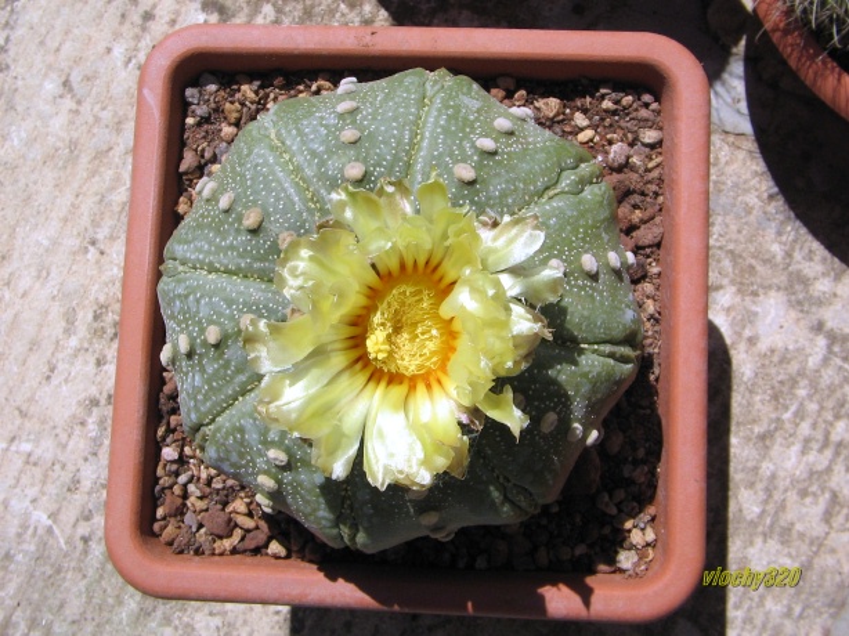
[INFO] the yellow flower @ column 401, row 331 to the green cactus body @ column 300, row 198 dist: 1.6 inches
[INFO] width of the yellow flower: 2.1 inches
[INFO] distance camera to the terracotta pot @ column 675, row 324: 11.7 inches
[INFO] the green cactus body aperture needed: 3.5 inches
